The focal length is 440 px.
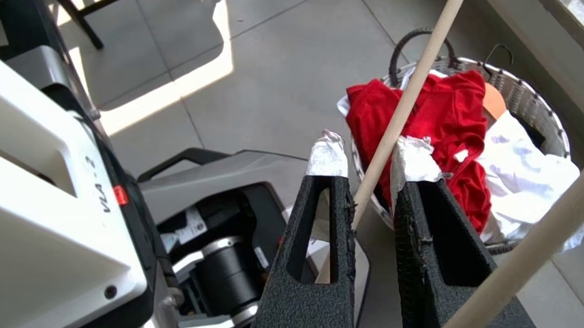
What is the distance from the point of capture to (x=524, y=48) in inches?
42.60

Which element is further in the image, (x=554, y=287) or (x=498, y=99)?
(x=554, y=287)

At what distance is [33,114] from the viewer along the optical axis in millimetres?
364

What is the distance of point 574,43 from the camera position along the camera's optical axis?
0.891m

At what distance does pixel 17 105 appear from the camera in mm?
347

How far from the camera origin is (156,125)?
1.324 meters

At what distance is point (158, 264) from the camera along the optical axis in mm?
449

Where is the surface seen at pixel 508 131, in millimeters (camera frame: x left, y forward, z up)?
(-372, 728, 56)

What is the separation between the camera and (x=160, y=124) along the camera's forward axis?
1320 mm

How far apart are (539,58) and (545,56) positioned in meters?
0.028

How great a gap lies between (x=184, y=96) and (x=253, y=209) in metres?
0.575

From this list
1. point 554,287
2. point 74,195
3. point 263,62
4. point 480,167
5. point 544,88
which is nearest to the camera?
point 74,195

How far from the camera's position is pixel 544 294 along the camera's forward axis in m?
0.944

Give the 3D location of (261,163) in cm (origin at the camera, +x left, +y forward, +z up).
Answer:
(5.9, 92.5, 0.1)

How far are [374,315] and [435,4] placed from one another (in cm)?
88.1

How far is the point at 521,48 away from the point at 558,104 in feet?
0.563

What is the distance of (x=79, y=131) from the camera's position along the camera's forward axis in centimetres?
43.9

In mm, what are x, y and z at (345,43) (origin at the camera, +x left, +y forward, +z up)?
(-158, 1276, 349)

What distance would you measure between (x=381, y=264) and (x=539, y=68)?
2.077ft

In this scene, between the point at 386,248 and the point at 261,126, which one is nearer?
the point at 386,248

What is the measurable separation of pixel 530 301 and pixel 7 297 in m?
0.987

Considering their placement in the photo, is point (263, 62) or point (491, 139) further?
point (263, 62)

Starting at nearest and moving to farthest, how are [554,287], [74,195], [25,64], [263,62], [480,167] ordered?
[74,195], [25,64], [480,167], [554,287], [263,62]
